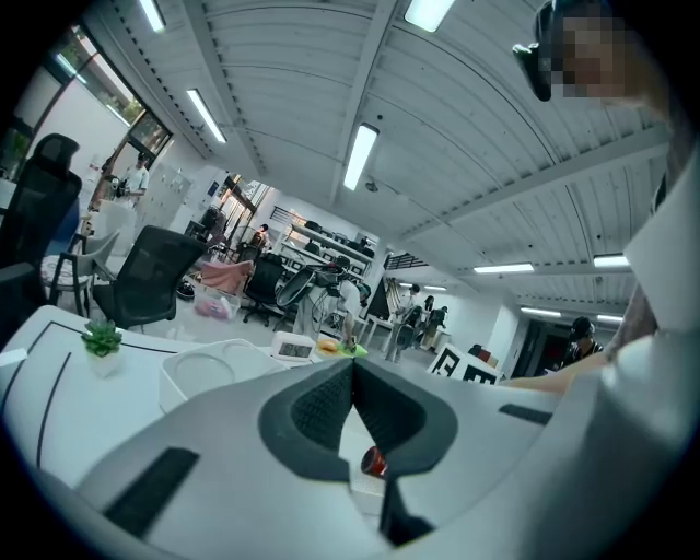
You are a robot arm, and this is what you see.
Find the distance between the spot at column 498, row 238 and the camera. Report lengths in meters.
approx. 2.27 m
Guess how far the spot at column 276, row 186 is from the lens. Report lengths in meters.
approx. 3.35 m
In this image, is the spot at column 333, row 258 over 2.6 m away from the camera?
yes
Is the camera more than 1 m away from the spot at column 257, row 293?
yes
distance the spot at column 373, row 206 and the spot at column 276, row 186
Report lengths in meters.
approx. 2.30 m
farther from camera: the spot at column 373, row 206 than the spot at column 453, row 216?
yes
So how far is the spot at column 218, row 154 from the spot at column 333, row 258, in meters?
approx. 3.69 m
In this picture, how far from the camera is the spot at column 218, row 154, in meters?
approx. 2.62 m
